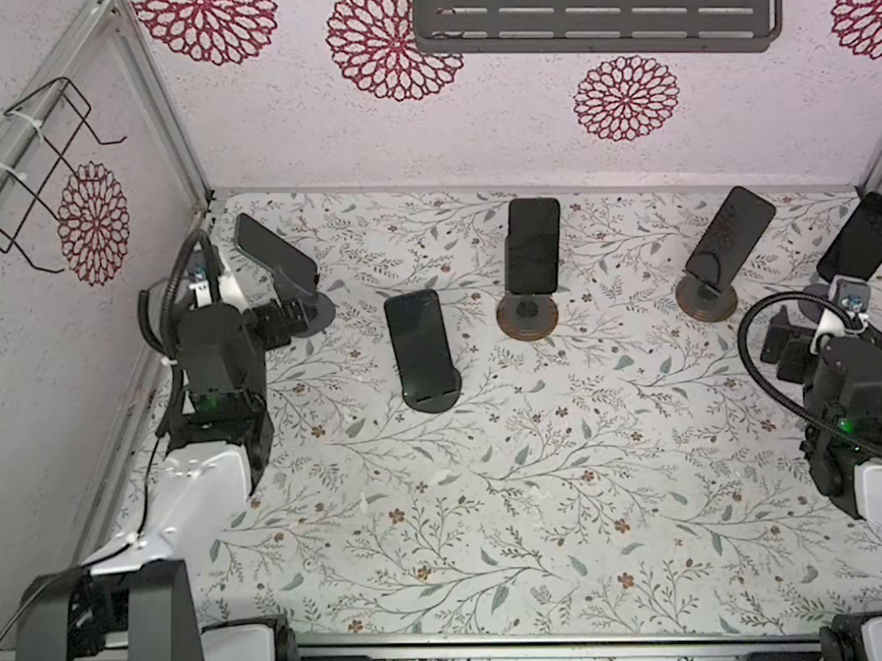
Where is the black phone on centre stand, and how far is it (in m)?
(531, 257), 0.998 m
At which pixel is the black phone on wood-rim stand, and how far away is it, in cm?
(724, 248), 102.3 cm
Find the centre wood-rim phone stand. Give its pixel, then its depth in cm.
(523, 318), 106.3 cm
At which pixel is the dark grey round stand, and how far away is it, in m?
(435, 391), 0.933 m
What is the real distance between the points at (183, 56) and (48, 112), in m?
0.285
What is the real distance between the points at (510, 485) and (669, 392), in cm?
26.2
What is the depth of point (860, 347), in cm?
70.6
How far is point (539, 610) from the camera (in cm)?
81.1
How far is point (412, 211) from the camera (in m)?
1.219
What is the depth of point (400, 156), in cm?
123.2
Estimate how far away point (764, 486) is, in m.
0.905
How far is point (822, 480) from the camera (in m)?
0.687
